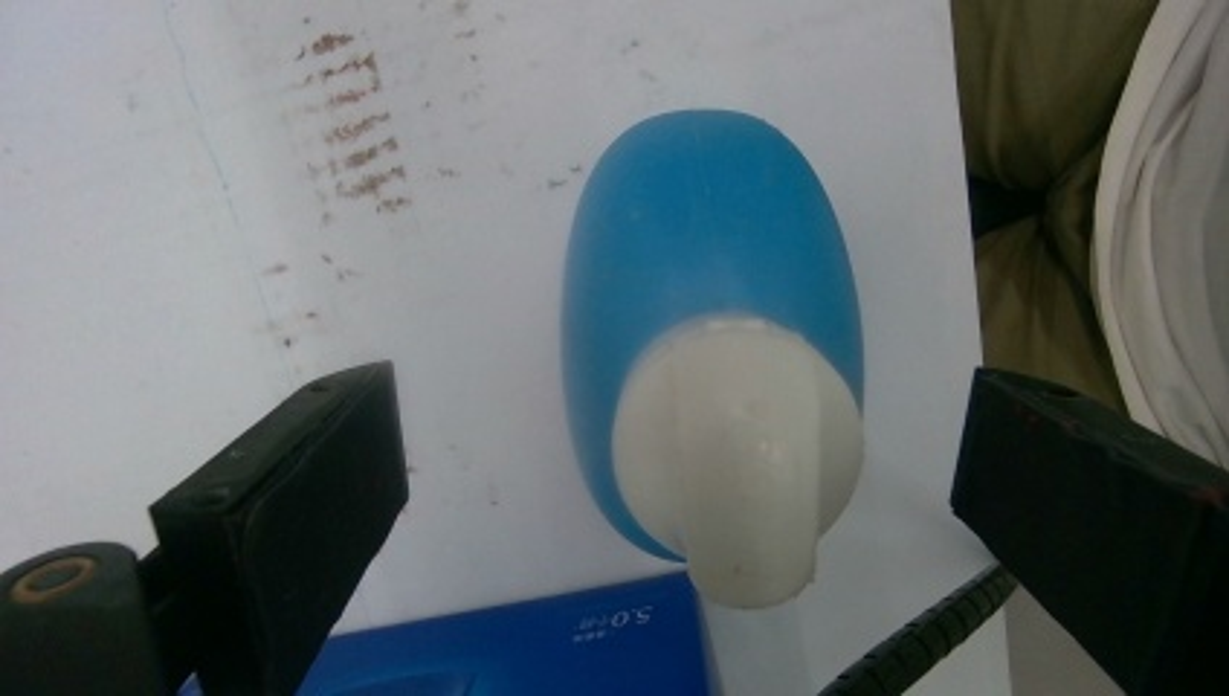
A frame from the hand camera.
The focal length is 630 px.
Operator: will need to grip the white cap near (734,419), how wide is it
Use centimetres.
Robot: I'd say 3cm.
